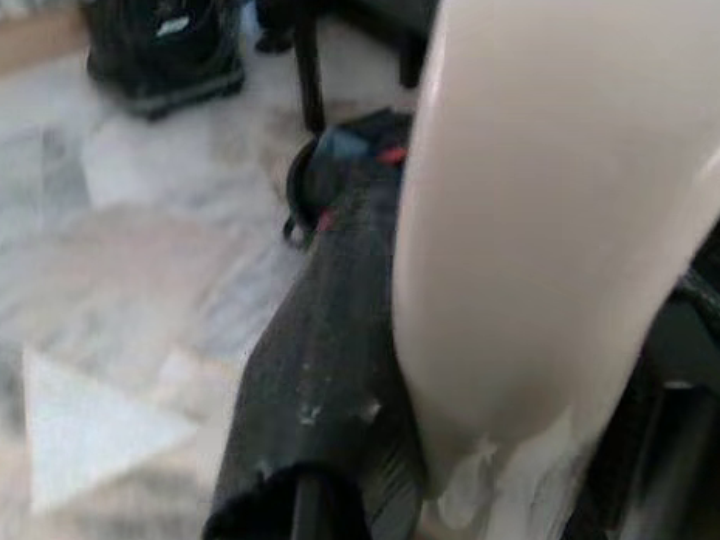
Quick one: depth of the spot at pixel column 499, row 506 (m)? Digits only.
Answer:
0.072
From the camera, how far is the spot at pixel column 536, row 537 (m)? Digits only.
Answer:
0.075
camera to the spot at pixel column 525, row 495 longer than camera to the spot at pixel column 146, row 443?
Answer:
nope
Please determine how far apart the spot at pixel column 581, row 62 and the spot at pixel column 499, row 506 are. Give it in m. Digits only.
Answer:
0.050
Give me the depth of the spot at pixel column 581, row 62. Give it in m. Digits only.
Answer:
0.065
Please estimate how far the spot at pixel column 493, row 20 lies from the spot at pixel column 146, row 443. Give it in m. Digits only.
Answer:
0.890
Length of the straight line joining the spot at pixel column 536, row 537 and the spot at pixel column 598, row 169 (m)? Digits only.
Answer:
0.044
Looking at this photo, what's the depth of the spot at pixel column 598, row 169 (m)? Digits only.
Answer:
0.069
